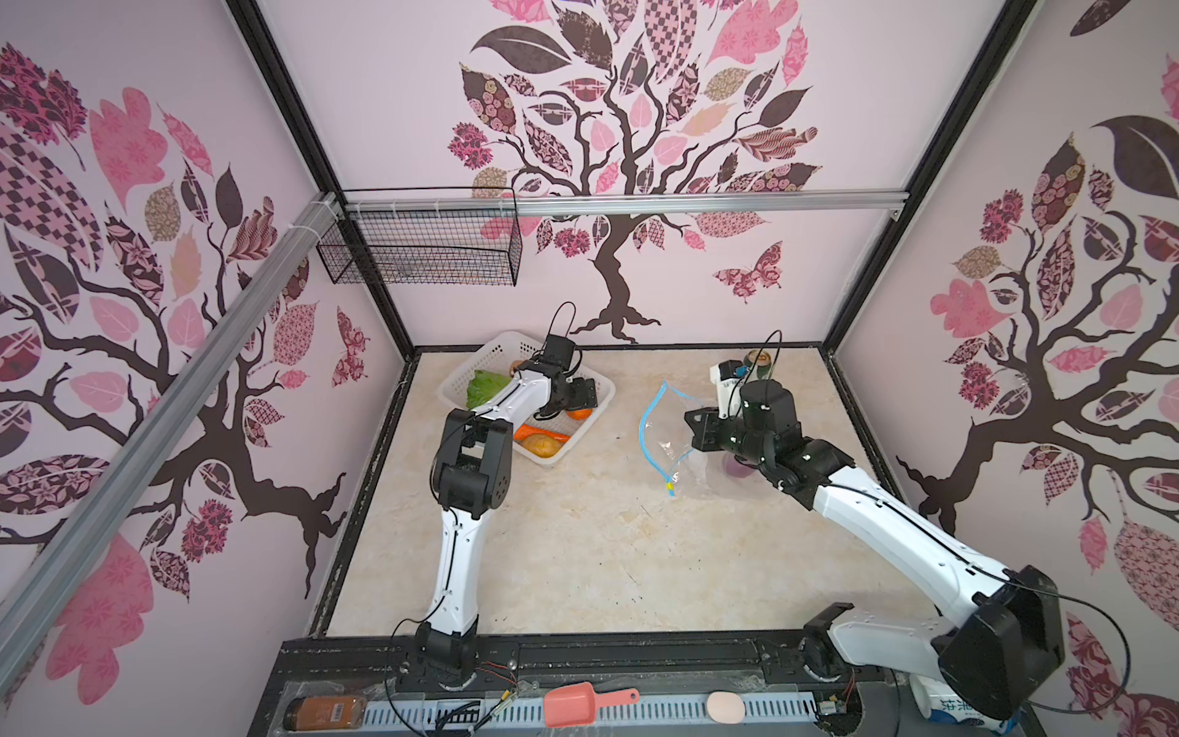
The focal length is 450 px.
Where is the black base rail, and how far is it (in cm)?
(645, 663), 77.3 cm
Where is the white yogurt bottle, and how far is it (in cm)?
(937, 701), 66.9 cm
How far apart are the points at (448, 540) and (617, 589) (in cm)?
36.5
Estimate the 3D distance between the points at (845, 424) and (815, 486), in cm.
63.1
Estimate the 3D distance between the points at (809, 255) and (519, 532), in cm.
94.0
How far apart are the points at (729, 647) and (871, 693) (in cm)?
22.6
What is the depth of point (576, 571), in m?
0.87
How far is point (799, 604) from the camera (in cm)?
82.0
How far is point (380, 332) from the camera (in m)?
1.16
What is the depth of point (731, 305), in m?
1.19
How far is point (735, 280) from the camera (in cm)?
114.6
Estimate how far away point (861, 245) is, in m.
1.07
